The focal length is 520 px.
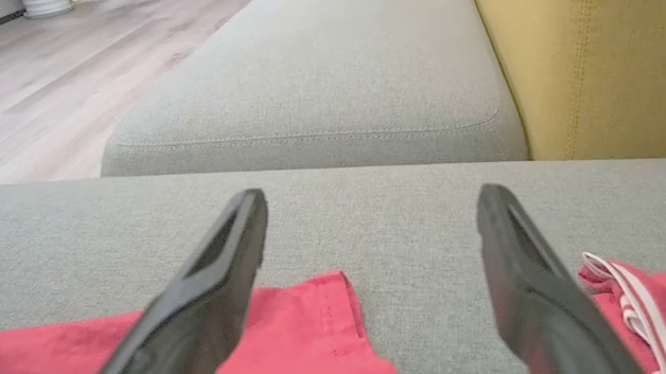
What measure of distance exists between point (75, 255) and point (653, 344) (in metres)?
0.381

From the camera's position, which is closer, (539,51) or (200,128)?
(539,51)

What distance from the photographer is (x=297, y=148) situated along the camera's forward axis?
0.641 m

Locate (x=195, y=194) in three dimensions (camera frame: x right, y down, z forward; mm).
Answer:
(-122, 6, 477)

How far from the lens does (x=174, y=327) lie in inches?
3.09

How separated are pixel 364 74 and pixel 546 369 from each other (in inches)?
26.04

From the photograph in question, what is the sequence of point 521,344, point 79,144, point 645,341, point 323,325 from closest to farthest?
point 521,344 < point 645,341 < point 323,325 < point 79,144

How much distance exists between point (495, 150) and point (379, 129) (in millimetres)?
142

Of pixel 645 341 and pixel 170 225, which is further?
pixel 170 225

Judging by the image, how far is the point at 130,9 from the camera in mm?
3187

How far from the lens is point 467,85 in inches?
26.76

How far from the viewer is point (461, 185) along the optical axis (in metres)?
0.426

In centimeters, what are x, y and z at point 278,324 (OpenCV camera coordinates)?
(-2.9, 7.4, 28.8)

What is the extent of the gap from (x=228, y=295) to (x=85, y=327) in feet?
0.733

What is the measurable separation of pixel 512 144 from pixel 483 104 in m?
0.063

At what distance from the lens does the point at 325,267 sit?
0.348 meters

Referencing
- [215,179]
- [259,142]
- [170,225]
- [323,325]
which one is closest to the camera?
[323,325]

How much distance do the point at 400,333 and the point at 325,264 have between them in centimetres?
7.8

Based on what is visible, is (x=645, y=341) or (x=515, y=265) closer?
(x=515, y=265)

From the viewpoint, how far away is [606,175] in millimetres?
418

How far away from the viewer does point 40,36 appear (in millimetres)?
2847

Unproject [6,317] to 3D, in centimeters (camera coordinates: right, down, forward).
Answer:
(-21.2, 8.5, 35.4)

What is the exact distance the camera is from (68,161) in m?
1.454
